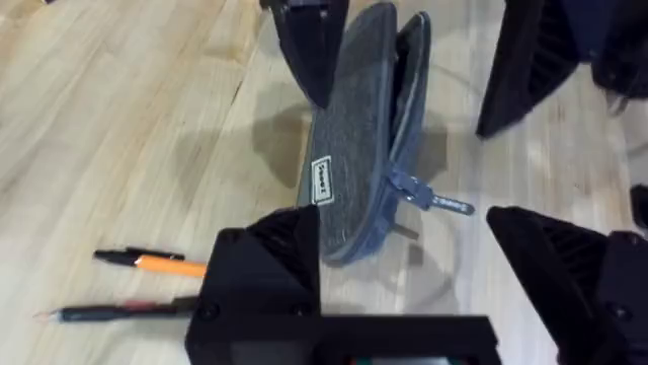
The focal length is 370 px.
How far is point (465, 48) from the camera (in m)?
0.421
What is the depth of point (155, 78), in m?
0.347
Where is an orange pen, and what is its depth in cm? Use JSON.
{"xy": [166, 266], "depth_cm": 27.9}
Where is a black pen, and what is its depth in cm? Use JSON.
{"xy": [120, 311], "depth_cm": 26.5}
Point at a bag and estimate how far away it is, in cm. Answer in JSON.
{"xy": [356, 152], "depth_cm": 24.7}
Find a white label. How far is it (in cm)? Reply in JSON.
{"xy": [323, 181], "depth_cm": 27.2}
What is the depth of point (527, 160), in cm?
37.1
